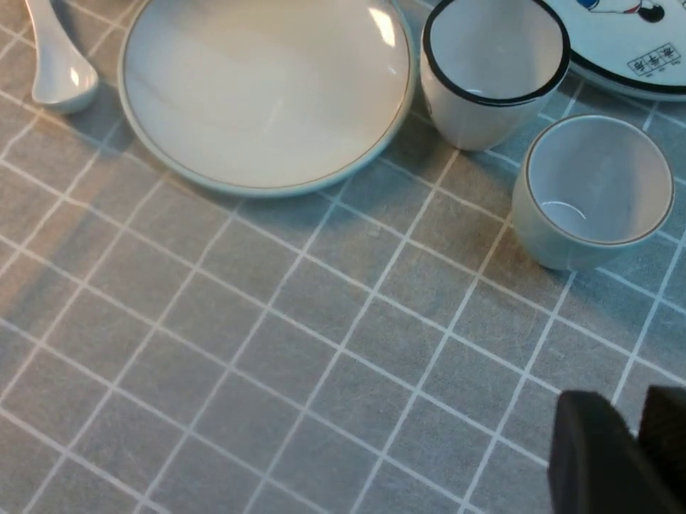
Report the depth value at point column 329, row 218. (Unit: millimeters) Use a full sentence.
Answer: The camera is separated from point column 329, row 218 by 389 millimetres.
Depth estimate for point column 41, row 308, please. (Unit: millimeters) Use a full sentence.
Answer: Looking through the camera, point column 41, row 308 is about 378 millimetres away.
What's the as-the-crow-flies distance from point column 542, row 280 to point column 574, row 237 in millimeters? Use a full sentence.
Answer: From point column 542, row 280 to point column 574, row 237 it is 74 millimetres.
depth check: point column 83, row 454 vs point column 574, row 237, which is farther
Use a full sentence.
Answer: Of point column 83, row 454 and point column 574, row 237, the one sitting further away is point column 83, row 454.
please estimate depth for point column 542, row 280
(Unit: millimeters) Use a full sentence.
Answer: Point column 542, row 280 has a depth from the camera of 372 millimetres.
